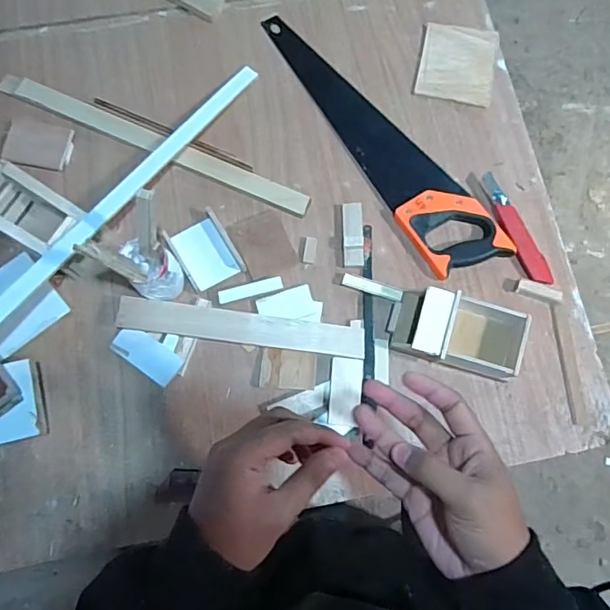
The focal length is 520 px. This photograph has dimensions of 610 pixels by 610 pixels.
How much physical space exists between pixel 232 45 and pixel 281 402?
0.57 meters

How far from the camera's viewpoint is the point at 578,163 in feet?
5.31

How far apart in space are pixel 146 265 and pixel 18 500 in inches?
13.54

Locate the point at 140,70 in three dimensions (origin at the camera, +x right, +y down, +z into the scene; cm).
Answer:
(-25.8, -36.8, 83.0)

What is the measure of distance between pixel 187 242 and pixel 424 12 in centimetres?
54.9

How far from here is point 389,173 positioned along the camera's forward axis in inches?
30.14

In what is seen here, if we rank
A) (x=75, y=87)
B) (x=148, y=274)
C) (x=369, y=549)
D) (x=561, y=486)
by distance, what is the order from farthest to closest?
(x=561, y=486)
(x=75, y=87)
(x=148, y=274)
(x=369, y=549)

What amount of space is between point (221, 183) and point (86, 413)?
37.3 cm

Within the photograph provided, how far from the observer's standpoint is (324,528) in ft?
1.59

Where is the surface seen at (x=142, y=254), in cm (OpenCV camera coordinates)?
(-20.1, -6.3, 64.8)

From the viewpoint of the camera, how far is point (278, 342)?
0.70 meters

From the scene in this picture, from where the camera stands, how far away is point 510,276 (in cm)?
72.9

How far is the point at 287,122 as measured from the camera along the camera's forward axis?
2.647 feet

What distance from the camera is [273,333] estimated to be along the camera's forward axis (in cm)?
70.4

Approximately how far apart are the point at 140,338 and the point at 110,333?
0.169 ft

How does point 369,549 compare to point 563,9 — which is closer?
point 369,549

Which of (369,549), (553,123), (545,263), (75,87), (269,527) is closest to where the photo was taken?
(269,527)

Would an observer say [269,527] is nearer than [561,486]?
Yes

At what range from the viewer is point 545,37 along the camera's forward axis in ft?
5.83

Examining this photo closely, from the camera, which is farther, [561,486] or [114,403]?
[561,486]

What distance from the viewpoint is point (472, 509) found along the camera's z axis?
32.6 cm

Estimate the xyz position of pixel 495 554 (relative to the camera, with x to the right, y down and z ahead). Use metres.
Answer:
(0.121, 0.159, 0.320)

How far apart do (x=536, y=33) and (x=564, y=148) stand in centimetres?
46.9
